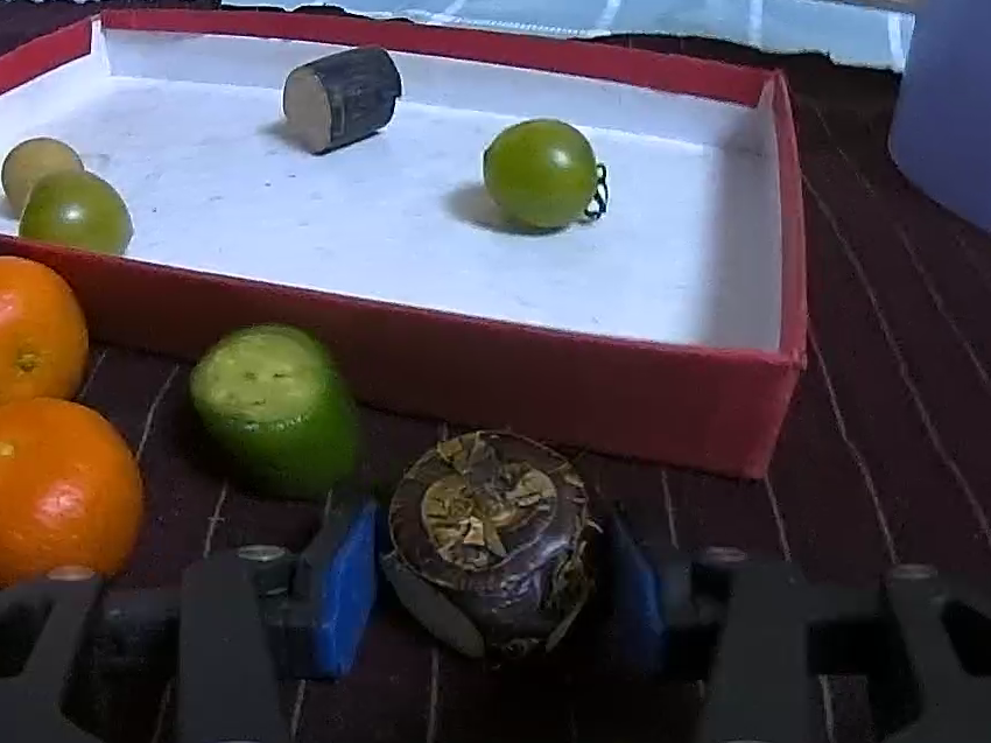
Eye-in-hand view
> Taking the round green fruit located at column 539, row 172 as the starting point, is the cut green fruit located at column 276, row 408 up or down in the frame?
down
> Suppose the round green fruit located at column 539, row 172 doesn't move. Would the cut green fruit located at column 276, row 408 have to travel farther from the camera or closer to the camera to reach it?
farther
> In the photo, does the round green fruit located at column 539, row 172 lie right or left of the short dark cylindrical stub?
right
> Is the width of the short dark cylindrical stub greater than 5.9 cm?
no
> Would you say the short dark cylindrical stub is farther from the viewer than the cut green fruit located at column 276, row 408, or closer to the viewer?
farther
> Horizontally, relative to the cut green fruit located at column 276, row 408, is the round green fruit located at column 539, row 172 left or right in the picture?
right
